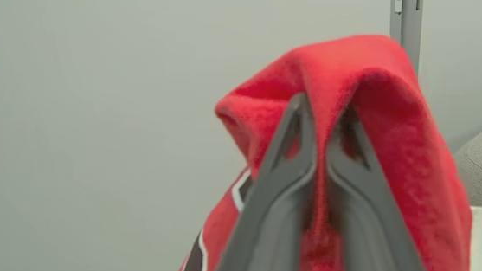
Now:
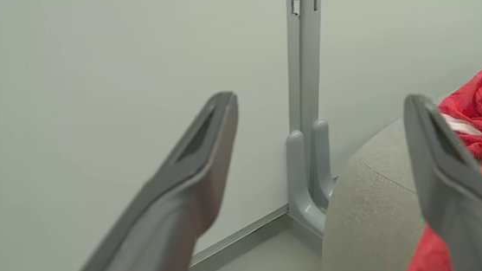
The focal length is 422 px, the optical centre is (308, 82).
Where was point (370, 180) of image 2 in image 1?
[478, 176]
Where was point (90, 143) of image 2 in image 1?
[216, 128]
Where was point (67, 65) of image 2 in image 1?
[201, 58]
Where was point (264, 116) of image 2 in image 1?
hidden
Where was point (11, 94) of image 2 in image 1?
[157, 82]
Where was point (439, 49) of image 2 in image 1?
out of view
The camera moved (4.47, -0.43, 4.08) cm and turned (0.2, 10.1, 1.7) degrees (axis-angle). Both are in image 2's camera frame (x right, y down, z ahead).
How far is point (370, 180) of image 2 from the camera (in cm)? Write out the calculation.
Match in image 1: (478, 176)
Lens distortion: small
Corrected for the turn = (478, 176) rotated by (-0.2, -10.1, -1.7) degrees = (399, 169)
Parallax in x = 399 - 370 = 29 px
Pixels from centre = 399 - 308 = 91 px
Depth = (focal length * move right - pixels from centre * move ahead) / parallax = (422 * 4.47 - 91 * 4.08) / 29 = (1886.34 - 371.28) / 29 = 1515.06 / 29 = 52.2 cm
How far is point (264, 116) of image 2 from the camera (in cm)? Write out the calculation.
Match in image 1: hidden, so can't triangulate
Depth by eye: about 74.5 cm
